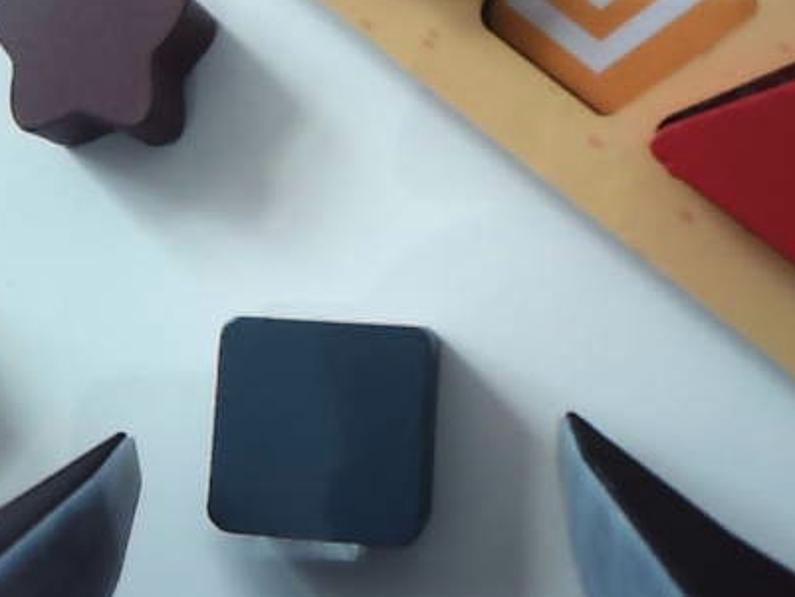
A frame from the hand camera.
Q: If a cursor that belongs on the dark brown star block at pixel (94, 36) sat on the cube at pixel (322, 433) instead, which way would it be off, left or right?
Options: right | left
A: right
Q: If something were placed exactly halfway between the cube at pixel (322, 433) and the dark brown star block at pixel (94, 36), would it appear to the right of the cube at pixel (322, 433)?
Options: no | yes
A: no
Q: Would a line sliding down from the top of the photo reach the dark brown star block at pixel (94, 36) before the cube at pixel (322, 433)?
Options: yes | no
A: yes
